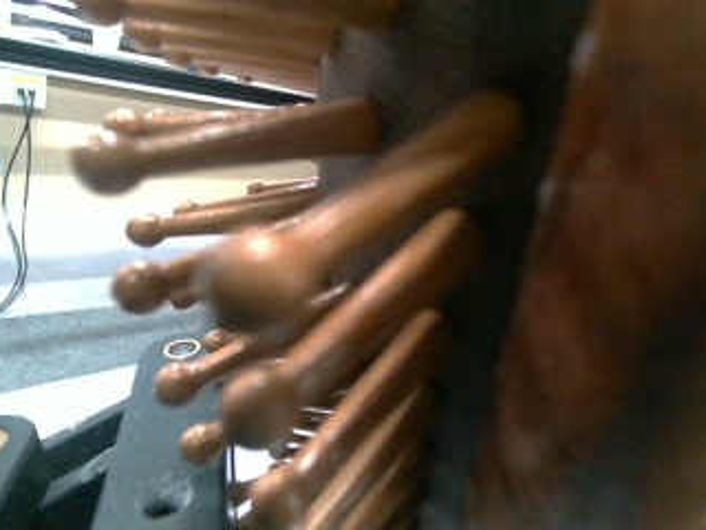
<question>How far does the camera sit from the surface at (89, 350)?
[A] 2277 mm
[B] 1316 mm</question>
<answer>B</answer>
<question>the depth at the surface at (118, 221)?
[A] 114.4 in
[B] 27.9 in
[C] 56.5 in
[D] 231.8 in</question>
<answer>C</answer>
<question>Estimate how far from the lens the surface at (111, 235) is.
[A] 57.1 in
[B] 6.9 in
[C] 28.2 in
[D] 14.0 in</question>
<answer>A</answer>
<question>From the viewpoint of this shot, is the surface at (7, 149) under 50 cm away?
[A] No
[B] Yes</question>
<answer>A</answer>
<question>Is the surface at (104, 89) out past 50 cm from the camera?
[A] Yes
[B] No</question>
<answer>A</answer>
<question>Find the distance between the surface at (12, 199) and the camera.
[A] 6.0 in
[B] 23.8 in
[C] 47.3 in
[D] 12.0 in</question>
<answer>C</answer>
